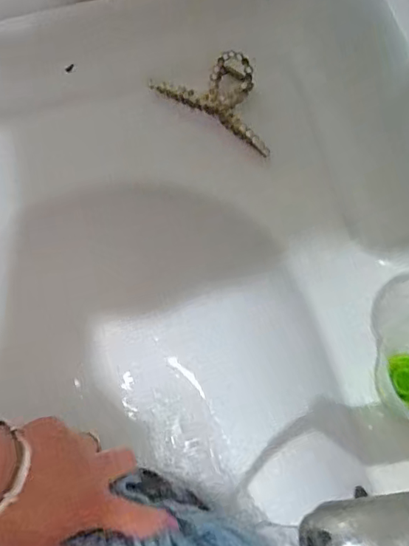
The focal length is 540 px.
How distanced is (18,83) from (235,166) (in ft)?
0.608

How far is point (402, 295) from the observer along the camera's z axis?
0.386m

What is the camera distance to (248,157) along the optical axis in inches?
16.33

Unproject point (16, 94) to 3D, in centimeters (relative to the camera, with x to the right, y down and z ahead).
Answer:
(-15.0, -14.2, 41.6)

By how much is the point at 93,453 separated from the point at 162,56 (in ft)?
1.018

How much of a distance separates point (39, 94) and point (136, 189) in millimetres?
110

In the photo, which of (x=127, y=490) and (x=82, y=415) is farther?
(x=82, y=415)

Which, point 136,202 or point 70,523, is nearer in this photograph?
point 70,523

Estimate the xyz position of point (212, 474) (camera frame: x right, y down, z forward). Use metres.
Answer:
(0.006, 0.166, 0.467)

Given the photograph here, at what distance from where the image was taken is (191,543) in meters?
0.409

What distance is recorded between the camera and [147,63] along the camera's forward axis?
0.423 metres

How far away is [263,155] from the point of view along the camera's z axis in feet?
1.345

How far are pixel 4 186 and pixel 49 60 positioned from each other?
0.107 m

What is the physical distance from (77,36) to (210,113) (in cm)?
12.3

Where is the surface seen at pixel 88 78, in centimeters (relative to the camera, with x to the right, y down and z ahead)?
(-9.4, -15.7, 42.4)

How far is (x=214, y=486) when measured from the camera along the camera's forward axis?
46.6 cm

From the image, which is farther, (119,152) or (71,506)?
(119,152)

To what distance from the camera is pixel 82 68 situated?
42.2 centimetres

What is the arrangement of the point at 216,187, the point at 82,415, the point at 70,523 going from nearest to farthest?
1. the point at 70,523
2. the point at 216,187
3. the point at 82,415

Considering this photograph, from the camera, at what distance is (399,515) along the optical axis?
0.251 metres

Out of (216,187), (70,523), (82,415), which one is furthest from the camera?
(82,415)

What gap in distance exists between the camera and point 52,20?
41.0 cm

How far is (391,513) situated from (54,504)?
22.5 cm
